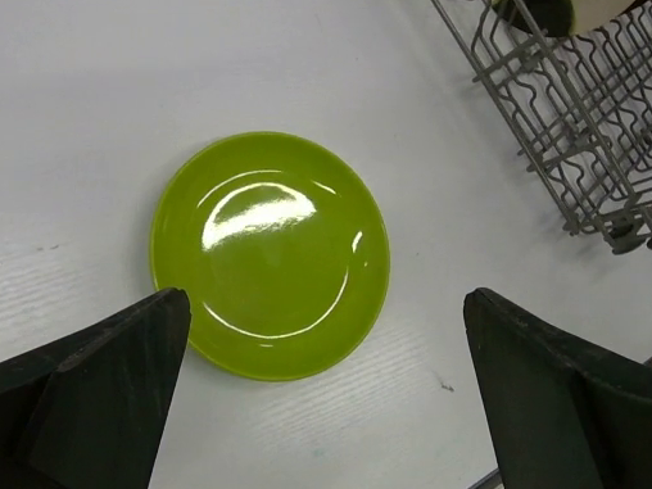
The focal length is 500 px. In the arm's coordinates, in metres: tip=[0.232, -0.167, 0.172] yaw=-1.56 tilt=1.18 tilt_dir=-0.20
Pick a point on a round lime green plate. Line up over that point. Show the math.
Round lime green plate: pixel (267, 252)
Going straight down, the gripper lands at: (216, 328)
Gap right in the image ≈ 0.029 m
Gap up in the image ≈ 0.047 m
Image right, in the arm's axes = (cos(yaw), sin(yaw)) = (cos(-1.56), sin(-1.56)) = (0.011, -1.000)
Image up, in the arm's axes = (-sin(yaw), cos(yaw)) = (1.000, 0.011)
Move = gap right · image right + gap up · image up = 0.029 · (0.011, -1.000) + 0.047 · (1.000, 0.011) = (0.047, -0.028) m
New position = tip + move = (0.232, -0.167) + (0.047, -0.028) = (0.279, -0.195) m
Distance to move = √(0.047² + (-0.028)²) = 0.055 m
Already lined up (within 0.02 m)? 0.055 ≥ 0.02, so no
